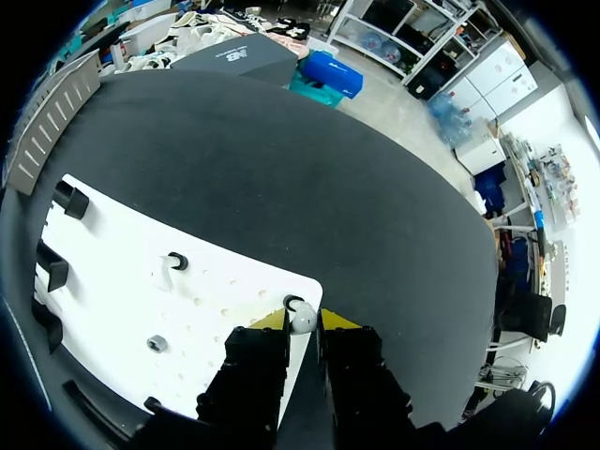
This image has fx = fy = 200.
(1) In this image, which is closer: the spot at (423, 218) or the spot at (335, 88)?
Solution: The spot at (423, 218)
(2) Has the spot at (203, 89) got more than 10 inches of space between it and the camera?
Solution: No
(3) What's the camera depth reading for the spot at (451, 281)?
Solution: Around 7.6 inches
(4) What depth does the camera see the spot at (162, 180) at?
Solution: Around 4.9 inches
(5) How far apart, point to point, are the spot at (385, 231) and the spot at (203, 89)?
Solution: Around 9.7 inches
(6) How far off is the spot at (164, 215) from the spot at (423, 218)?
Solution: Around 9.9 inches
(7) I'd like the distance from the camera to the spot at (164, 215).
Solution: Around 4.8 inches
